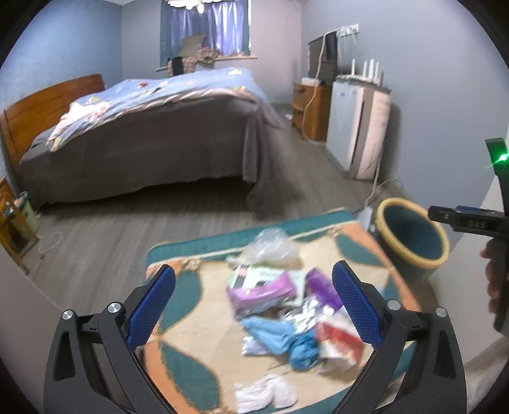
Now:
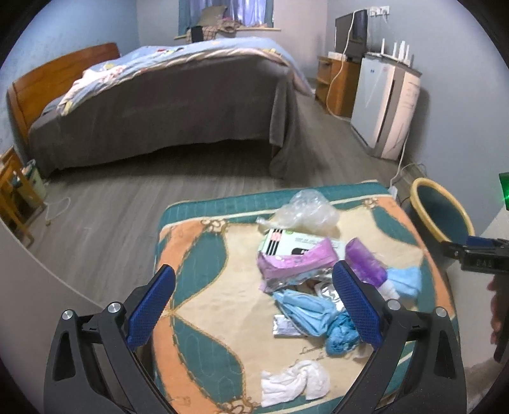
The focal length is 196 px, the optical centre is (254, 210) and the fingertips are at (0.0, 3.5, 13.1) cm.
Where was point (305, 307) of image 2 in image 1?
[269, 331]
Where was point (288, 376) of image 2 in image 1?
[257, 388]
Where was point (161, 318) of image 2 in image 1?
[151, 342]
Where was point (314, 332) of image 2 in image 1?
[277, 351]
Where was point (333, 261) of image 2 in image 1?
[291, 290]
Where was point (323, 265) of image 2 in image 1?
[281, 295]
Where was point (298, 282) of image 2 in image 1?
[261, 310]
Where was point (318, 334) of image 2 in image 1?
[280, 353]
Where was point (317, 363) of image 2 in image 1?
[282, 377]
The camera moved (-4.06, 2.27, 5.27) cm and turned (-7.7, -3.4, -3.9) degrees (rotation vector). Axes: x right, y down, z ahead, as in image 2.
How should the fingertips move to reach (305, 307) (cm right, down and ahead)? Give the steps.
Match in image 1: (269, 331)
Lens distortion: too large to triangulate
Depth by eye: about 22.6 cm
Right of the camera: about 6.6 cm
Down from the camera: about 12.6 cm
From the fingertips = (right, down, depth) - fingertips = (6.6, 12.6, 22.6) - (0.0, 3.5, 13.1) = (6.6, 9.1, 9.5) cm
Would closing now pinch that exact spot? no
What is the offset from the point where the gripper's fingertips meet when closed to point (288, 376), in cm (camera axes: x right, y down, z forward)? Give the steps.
Match in image 1: (257, 388)
Lens distortion: too large to triangulate
Depth by eye: about 17.1 cm
Right of the camera: about 4.1 cm
Down from the camera: about 20.2 cm
From the fingertips = (right, down, depth) - fingertips = (4.1, 20.2, 17.1) - (0.0, 3.5, 13.1) = (4.1, 16.7, 4.0) cm
Would closing now pinch that exact spot? no
